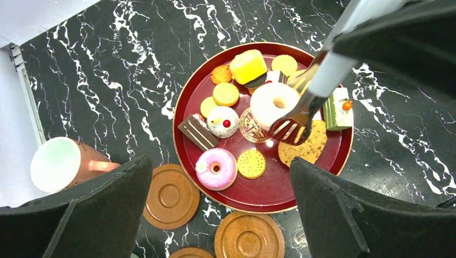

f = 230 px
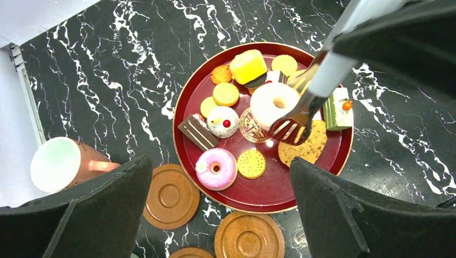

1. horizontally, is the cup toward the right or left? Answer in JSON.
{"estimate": "left"}
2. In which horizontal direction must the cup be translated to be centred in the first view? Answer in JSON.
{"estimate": "right"}
